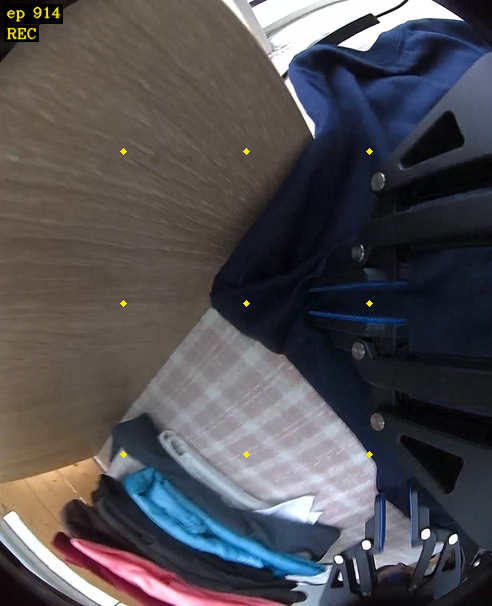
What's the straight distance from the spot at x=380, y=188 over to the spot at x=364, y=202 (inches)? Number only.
3.7
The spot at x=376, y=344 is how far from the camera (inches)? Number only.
2.9
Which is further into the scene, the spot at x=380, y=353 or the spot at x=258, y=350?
spot at x=258, y=350
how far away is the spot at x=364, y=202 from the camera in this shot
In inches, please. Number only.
5.7
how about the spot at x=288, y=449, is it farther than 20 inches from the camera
Nope
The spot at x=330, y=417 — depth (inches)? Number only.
7.8
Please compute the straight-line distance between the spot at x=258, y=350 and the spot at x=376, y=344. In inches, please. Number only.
5.8
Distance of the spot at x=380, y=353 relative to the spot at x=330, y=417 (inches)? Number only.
6.3
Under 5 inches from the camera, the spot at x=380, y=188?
Yep
